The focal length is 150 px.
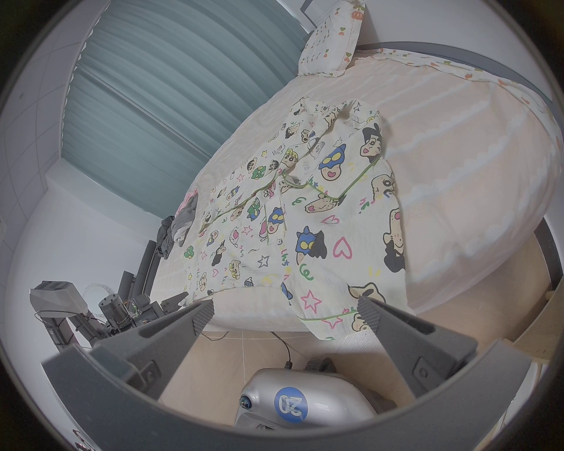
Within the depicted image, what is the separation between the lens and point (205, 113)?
4.191 ft

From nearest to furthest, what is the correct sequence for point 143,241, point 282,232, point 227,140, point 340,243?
point 340,243
point 282,232
point 227,140
point 143,241

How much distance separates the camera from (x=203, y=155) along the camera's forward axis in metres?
1.639

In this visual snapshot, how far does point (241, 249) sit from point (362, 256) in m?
0.224

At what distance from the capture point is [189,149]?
1532 millimetres

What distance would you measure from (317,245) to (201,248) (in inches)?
14.79

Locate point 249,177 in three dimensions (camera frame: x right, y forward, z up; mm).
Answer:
(-92, 425, 140)

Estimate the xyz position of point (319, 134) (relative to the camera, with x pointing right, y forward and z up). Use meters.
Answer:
(0.078, 0.280, 0.189)

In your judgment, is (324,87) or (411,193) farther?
(324,87)

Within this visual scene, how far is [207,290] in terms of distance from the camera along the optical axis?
31.4 cm

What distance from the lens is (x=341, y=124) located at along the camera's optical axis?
0.246m

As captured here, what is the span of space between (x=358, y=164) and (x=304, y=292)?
17.9 centimetres

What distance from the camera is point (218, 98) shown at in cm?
119.1

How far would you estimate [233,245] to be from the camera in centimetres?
32.2

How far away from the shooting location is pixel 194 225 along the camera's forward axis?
0.636 meters

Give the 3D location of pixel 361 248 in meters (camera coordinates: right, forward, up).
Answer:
(0.079, 0.139, -0.022)

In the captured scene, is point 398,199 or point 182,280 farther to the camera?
point 182,280

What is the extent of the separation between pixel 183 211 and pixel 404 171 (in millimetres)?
892

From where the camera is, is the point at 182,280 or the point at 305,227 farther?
the point at 182,280

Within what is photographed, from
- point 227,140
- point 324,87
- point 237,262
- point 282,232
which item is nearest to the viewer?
point 282,232

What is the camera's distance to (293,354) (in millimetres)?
506

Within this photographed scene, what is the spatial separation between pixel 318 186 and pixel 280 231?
9.1 centimetres

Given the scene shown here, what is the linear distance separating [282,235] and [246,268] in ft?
0.286
